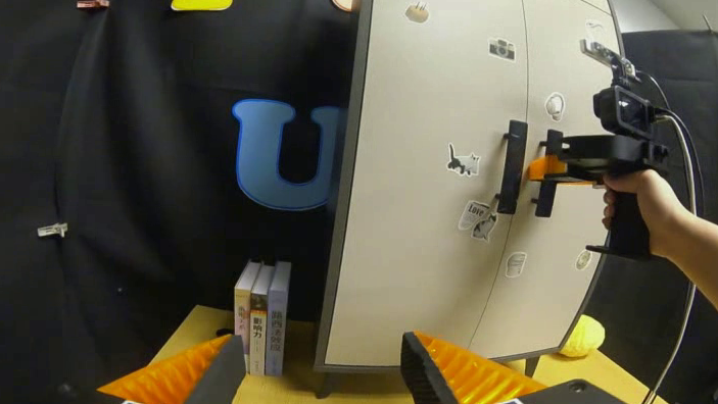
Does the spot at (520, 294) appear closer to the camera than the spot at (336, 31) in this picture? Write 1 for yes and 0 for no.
1

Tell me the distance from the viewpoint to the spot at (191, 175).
75.3 centimeters

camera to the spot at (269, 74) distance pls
74.6 centimeters

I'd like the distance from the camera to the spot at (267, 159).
78.4 centimeters

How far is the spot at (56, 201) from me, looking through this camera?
58.1 centimeters

